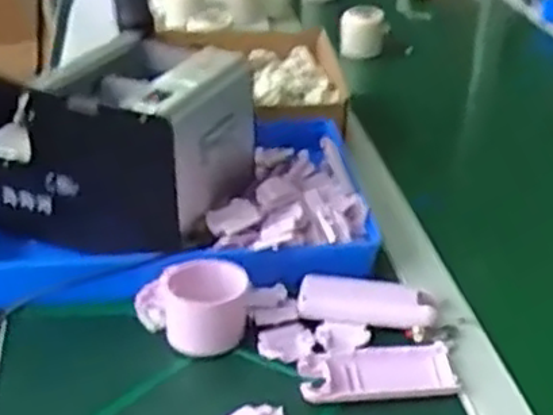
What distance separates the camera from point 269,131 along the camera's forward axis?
0.834 metres

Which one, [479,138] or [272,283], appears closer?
[272,283]

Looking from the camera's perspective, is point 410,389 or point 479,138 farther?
point 479,138

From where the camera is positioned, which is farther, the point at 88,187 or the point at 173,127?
the point at 88,187

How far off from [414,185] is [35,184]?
2.999 feet

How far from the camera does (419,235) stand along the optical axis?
0.905 metres

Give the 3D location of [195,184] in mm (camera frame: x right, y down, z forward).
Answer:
(-60, -18, 665)

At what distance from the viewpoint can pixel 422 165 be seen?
1481 millimetres

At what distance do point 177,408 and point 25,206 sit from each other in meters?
0.227

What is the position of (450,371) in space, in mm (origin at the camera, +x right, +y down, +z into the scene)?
(121, 113, 585)

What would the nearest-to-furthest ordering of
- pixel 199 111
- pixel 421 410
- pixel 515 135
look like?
pixel 421 410 < pixel 199 111 < pixel 515 135

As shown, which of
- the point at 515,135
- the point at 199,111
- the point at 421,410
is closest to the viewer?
the point at 421,410

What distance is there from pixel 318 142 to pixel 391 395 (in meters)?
0.316

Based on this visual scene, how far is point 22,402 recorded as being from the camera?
0.578 meters

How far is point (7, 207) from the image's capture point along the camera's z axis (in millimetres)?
701

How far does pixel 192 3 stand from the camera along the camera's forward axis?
1163mm

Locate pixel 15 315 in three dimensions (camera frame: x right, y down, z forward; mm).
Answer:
(-183, 76, 641)

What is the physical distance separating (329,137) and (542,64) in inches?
28.88

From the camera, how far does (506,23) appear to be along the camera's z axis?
4.821 feet

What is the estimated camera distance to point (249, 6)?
120.9cm

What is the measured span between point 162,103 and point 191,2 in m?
0.588

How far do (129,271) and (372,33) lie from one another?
2.028ft

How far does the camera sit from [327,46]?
1.009 m
